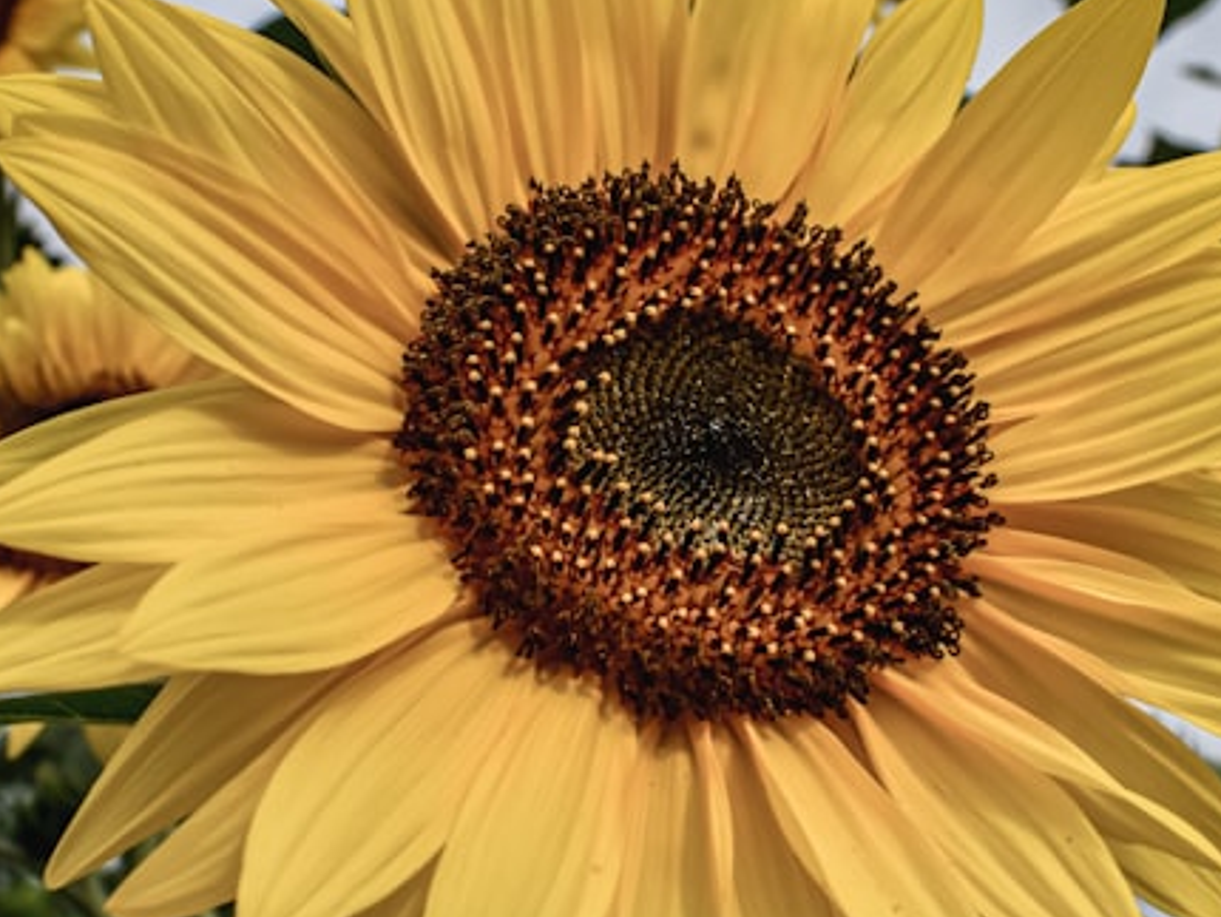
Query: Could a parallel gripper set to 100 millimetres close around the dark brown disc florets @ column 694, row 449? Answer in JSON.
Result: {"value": true}
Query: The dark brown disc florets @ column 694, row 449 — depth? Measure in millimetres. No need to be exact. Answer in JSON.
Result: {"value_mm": 491}
